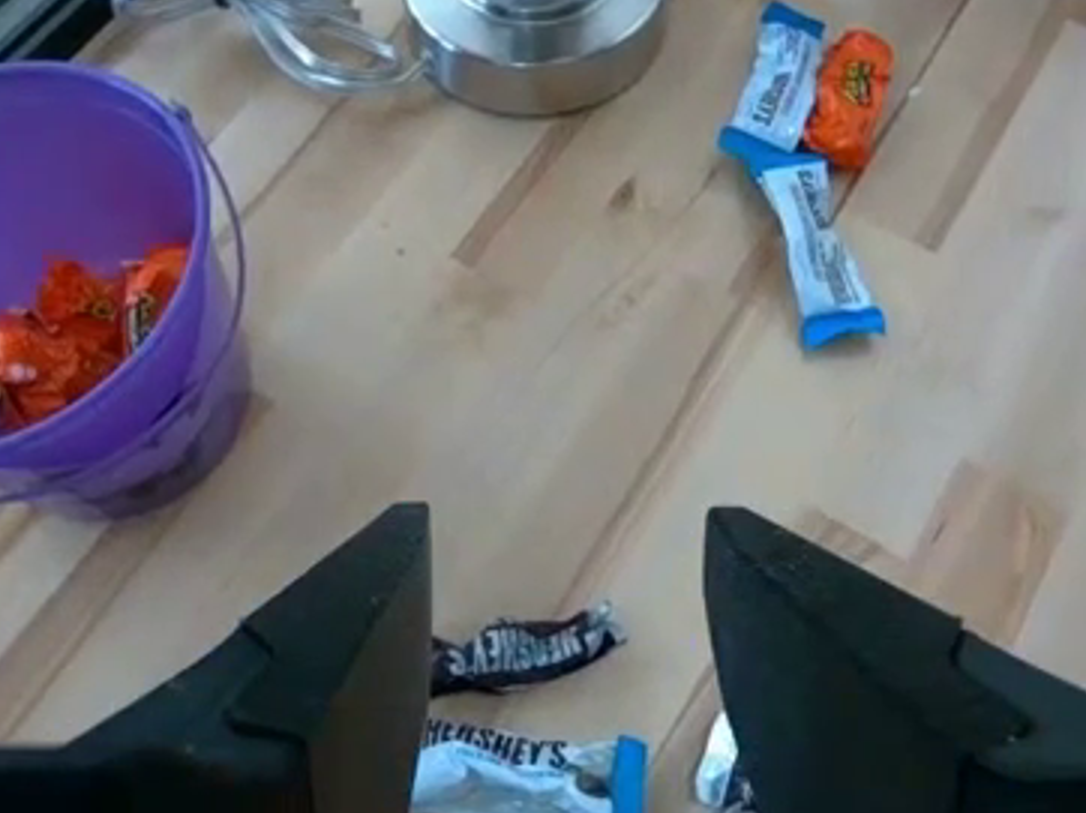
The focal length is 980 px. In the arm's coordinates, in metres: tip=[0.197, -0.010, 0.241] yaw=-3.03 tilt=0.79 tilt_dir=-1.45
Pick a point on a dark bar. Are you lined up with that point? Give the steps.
Dark bar: at (523, 646)
Spot straight below the gripper: (523, 739)
Error right in the picture: about 0.000 m
Error up in the picture: about 0.030 m
Picture right, in the arm's axes = (cos(yaw), sin(yaw)) = (cos(-3.03), sin(-3.03)) = (-0.994, -0.111)
Picture up, in the arm's axes = (-sin(yaw), cos(yaw)) = (0.111, -0.994)
Move = error right * picture right + error up * picture up = 0.000 * (-0.994, -0.111) + 0.030 * (0.111, -0.994) = (0.003, -0.030) m
New position = tip + move = (0.197, -0.010) + (0.003, -0.030) = (0.200, -0.040) m
Length of the move = sqrt(0.003^2 + (-0.030)^2) = 0.030 m
Lined up (within 0.02 m)? 0.030 >= 0.02, so no
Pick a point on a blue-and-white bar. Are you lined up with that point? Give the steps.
Blue-and-white bar: at (529, 784)
Spot straight below the gripper: (523, 739)
Error right in the picture: about 0.001 m
Error up in the picture: about -0.014 m
Picture right, in the arm's axes = (cos(yaw), sin(yaw)) = (cos(-3.03), sin(-3.03)) = (-0.994, -0.111)
Picture up, in the arm's axes = (-sin(yaw), cos(yaw)) = (0.111, -0.994)
Move = error right * picture right + error up * picture up = 0.001 * (-0.994, -0.111) + (-0.014) * (0.111, -0.994) = (-0.003, 0.014) m
New position = tip + move = (0.197, -0.010) + (-0.003, 0.014) = (0.194, 0.004) m
Length of the move = sqrt((-0.003)^2 + 0.014^2) = 0.014 m
Lined up (within 0.02 m)? 0.014 < 0.02, so yes
